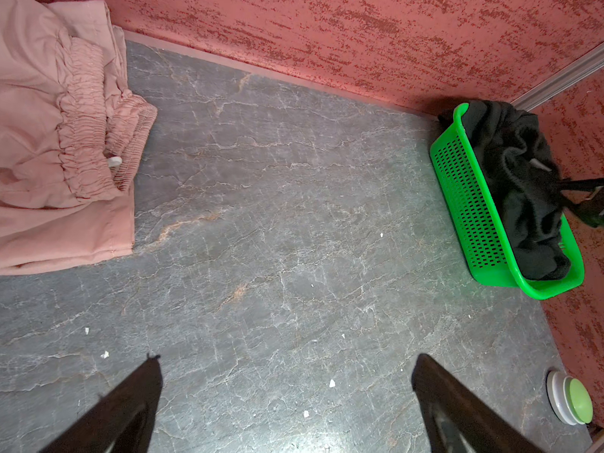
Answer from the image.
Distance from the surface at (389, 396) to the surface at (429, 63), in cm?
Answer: Best guess: 58 centimeters.
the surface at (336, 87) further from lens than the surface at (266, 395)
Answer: yes
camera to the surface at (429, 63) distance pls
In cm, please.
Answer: Roughly 54 centimeters from the viewpoint.
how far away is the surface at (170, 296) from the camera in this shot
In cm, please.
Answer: Roughly 29 centimeters.
